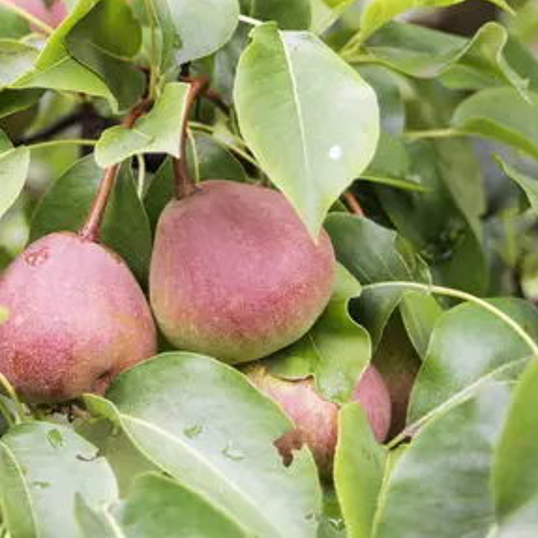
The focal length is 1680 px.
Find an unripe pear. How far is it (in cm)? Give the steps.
Pixel: (237, 272)
Endpoints: (156, 240), (325, 306)
Apparent size = sqrt((325 - 156)^2 + (306 - 240)^2) = 181 px
Actual size ≈ 5.6 cm
Distance = focal length * actual size / apparent size = 1680 * 5.6 / 181 = 52.0 cm
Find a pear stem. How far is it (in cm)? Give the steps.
Pixel: (109, 180)
Endpoints: (87, 239), (143, 98)
Apparent size = sqrt((143 - 87)^2 + (239 - 98)^2) = 152 px
Actual size ≈ 4.8 cm
Distance = focal length * actual size / apparent size = 1680 * 4.8 / 152 = 53.1 cm
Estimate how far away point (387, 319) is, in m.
0.54
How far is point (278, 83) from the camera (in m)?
0.50
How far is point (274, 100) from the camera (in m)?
0.50
